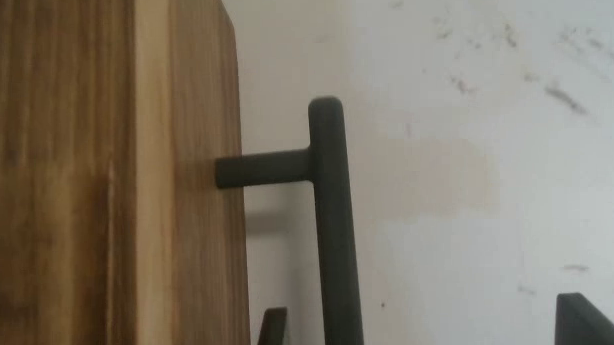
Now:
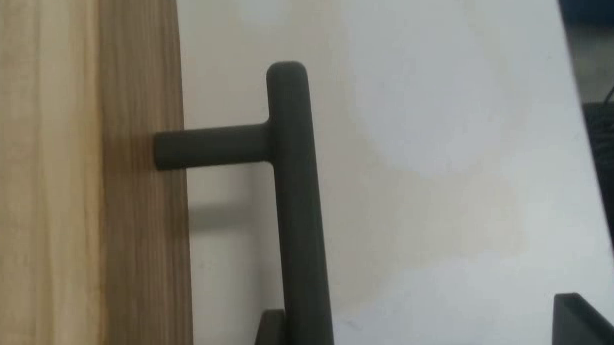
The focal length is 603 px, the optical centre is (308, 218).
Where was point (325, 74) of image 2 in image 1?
out of view
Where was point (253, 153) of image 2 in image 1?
moved
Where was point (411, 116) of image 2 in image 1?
out of view
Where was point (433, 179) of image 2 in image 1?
out of view
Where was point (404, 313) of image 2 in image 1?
out of view
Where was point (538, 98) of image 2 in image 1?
out of view
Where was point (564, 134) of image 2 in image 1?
out of view
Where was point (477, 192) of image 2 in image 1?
out of view
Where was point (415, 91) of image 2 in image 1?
out of view
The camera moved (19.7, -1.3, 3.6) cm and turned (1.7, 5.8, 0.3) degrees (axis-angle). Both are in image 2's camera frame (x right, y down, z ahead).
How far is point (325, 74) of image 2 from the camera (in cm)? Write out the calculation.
Same point in image 1: out of view, so can't triangulate
Depth by eye ≈ 28.6 cm
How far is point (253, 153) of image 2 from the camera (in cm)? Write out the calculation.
Same point in image 1: it moved, so can't triangulate
Depth by eye ≈ 18.4 cm
